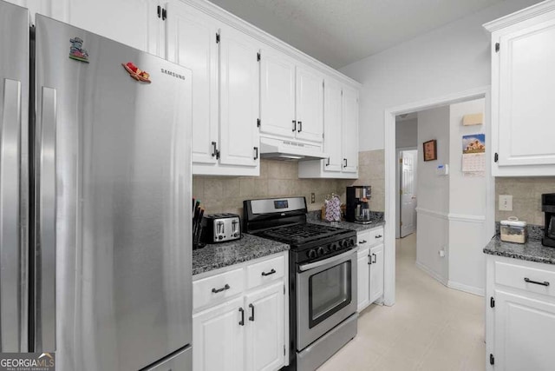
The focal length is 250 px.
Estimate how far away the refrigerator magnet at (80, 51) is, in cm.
82.8
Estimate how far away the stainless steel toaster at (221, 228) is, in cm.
179.4
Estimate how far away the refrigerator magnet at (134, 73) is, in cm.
95.9
